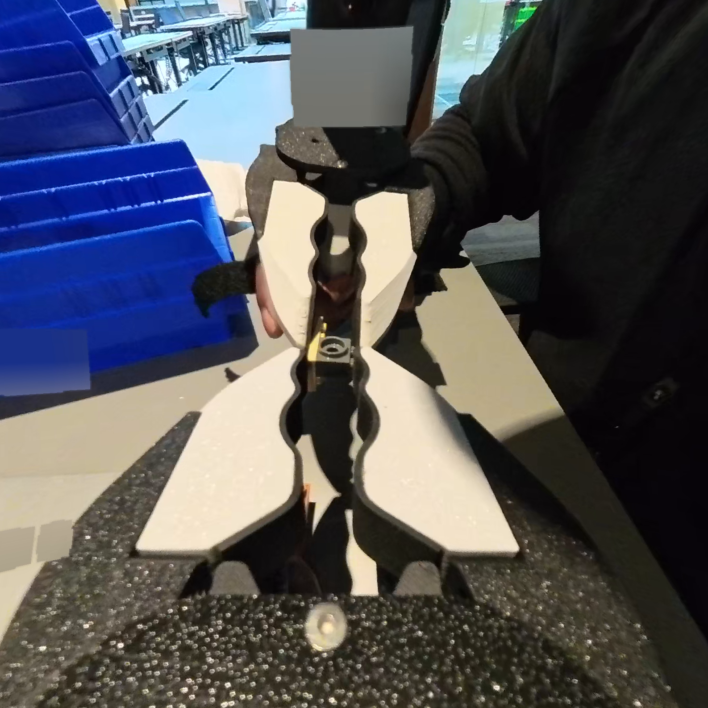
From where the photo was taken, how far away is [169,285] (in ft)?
0.787

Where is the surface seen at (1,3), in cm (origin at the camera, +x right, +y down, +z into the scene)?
(-37.1, -36.5, 38.4)

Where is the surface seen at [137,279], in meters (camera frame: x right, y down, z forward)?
(-0.141, -0.047, 0.229)

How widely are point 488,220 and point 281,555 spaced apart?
1.329ft

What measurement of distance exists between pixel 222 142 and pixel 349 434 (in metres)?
0.858

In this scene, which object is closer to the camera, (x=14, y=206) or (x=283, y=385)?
(x=283, y=385)

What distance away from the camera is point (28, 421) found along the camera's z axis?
9.17 inches

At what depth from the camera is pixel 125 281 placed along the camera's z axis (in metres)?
0.227

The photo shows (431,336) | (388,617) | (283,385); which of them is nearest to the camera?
(388,617)

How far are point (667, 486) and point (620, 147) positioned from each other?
0.197m

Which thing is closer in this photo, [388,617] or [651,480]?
[388,617]

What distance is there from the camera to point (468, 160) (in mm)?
354

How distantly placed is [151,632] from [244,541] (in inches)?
0.75

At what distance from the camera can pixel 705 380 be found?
18.2 cm

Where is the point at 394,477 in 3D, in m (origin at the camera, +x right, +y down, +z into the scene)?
(0.008, 0.027, 0.075)

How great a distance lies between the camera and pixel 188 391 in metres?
0.253

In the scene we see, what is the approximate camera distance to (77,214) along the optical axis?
0.358 metres

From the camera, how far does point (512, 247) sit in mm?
1657

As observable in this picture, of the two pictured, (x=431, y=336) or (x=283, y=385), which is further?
(x=431, y=336)

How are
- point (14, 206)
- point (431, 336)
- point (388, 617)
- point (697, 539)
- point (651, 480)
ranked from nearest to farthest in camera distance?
point (388, 617)
point (697, 539)
point (651, 480)
point (431, 336)
point (14, 206)

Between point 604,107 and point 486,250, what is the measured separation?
1.545 metres

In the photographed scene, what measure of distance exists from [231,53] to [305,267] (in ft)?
21.809

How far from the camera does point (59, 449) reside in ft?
0.708
